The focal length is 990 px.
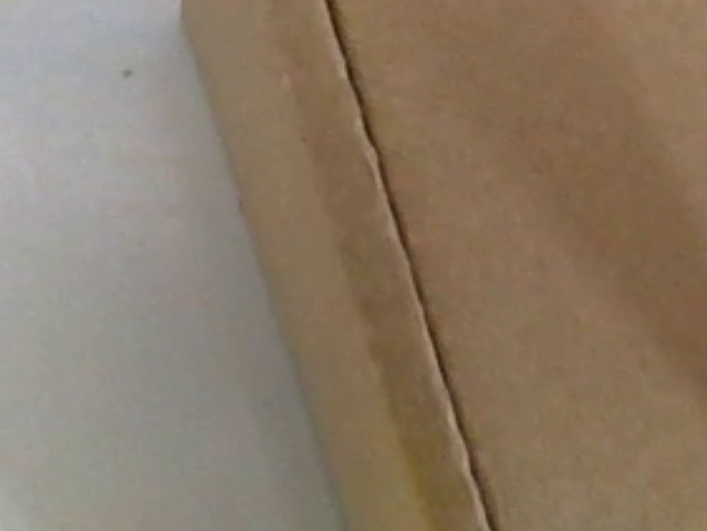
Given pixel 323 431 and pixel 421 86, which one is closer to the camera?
pixel 421 86

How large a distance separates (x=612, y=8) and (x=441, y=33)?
1.6 centimetres

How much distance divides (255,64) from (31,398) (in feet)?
0.172

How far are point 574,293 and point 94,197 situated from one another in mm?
64

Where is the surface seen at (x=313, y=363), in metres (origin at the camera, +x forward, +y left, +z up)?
(0.112, 0.004, -0.011)

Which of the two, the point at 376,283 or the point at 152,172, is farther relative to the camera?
the point at 152,172

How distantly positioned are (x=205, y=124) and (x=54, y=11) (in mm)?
21

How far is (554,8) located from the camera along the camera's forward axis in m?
0.085

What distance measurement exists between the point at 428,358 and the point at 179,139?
5.8 cm

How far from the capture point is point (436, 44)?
83 mm

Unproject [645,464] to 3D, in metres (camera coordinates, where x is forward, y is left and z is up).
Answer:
(0.083, -0.025, -0.017)

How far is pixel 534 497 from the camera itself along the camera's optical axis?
0.081 metres

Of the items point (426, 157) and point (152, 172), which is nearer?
point (426, 157)

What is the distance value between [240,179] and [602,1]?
5.1cm

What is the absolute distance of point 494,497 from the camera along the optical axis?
80mm

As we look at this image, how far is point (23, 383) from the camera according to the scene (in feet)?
0.396

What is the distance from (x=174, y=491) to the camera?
0.405 feet

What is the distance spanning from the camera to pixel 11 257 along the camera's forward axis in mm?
121

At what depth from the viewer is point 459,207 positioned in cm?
8.2

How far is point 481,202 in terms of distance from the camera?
82 millimetres

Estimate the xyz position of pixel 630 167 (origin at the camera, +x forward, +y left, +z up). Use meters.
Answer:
(0.085, -0.024, 0.009)
